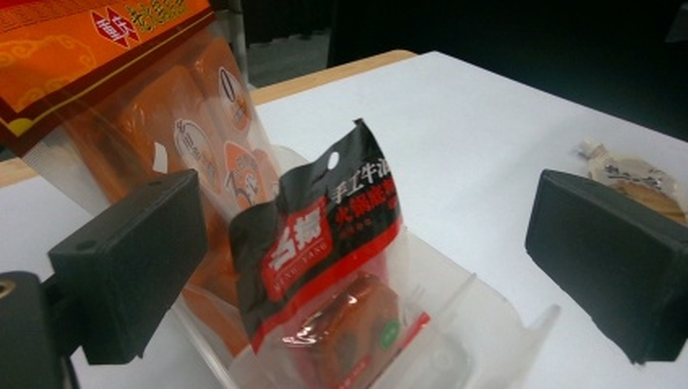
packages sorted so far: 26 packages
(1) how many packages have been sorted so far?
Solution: 26 packages
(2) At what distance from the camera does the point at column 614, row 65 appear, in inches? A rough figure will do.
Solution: 29 inches
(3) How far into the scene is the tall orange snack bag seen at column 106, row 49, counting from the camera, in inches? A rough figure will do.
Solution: 4 inches
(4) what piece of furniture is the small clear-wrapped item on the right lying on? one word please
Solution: table
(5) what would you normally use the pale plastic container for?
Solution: it's for holding and organizing small items.
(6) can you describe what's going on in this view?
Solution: two dark gripper fingers reach over a white tabletop with a pale plastic container on it. a big orange package and a smaller black and red one stand in the container, and another small clear-wrapped item lies off to the right. the background past the table is mostly dark.
